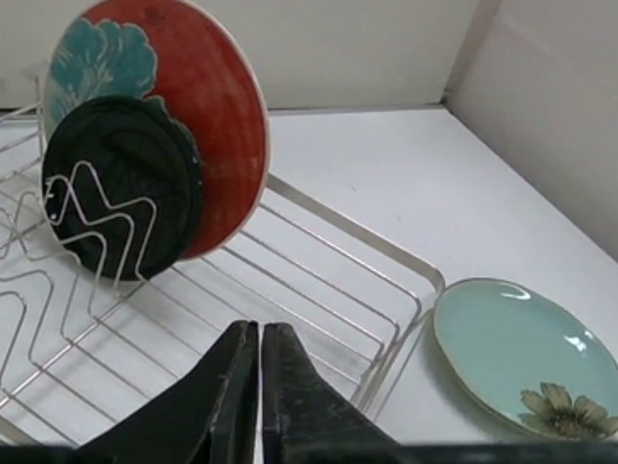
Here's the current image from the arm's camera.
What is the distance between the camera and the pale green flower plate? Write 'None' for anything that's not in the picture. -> 64 cm
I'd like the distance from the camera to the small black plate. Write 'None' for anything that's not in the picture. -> 52 cm
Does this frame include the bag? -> no
